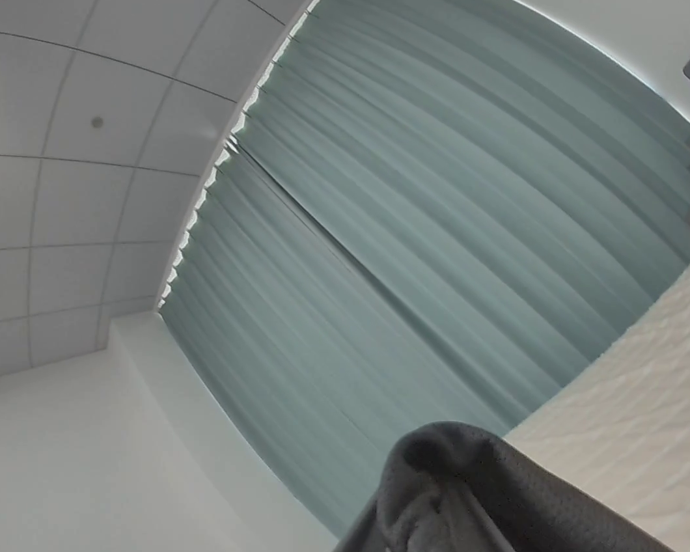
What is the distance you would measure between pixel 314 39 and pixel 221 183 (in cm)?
117.4

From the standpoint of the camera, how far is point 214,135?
2.313 metres

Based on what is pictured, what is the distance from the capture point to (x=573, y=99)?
1.228 metres

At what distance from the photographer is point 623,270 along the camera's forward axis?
1.154m

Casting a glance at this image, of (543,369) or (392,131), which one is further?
(392,131)

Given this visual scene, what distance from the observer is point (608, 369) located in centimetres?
80.9

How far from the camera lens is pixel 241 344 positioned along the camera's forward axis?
2.433 m

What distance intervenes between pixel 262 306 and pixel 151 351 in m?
1.244

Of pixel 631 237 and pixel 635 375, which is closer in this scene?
pixel 635 375

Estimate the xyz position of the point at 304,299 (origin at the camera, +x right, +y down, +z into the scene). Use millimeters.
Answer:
(-250, 143, 2082)

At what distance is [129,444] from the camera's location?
2291 millimetres

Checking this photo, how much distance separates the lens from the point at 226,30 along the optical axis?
1804 mm

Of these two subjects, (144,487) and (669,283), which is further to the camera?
(144,487)

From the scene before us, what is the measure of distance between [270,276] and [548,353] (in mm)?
1705

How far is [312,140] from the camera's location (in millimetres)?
1996

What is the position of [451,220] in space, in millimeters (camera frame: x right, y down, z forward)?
(506, -274, 1570)

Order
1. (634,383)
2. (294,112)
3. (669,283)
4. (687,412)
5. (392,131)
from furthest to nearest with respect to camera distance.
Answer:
(294,112) → (392,131) → (669,283) → (634,383) → (687,412)

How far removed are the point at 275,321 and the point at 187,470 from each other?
4.455ft

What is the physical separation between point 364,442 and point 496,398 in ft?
2.878

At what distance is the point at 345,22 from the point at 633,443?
2402mm

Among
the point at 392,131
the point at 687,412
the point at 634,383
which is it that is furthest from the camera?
the point at 392,131

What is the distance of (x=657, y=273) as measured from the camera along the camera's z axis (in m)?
1.072

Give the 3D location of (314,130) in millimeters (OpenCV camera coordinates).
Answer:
(-203, -869, 1985)
